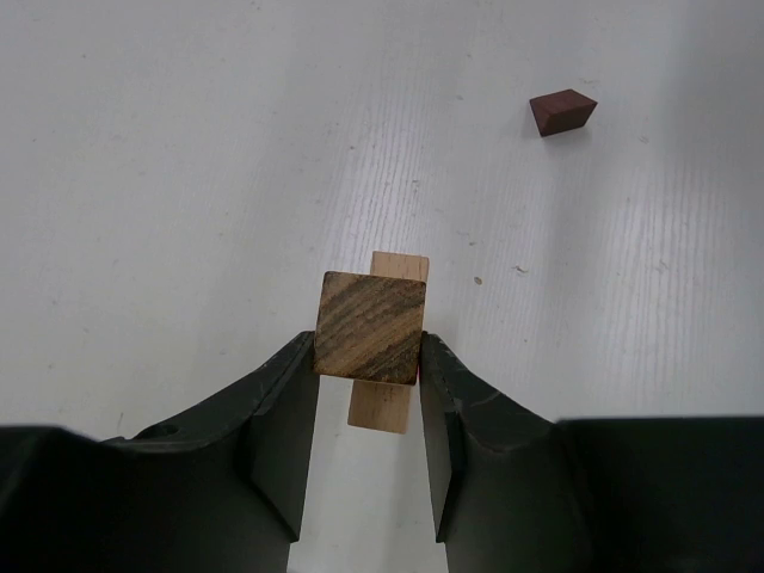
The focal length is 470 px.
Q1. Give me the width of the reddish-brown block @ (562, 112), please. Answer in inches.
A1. 1.0 inches

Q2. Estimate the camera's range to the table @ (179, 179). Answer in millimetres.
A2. 331 millimetres

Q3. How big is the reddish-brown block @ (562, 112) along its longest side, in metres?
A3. 0.037 metres

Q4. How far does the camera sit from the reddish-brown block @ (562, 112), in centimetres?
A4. 28.9 centimetres

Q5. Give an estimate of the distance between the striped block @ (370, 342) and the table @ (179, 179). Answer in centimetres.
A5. 26.4 centimetres

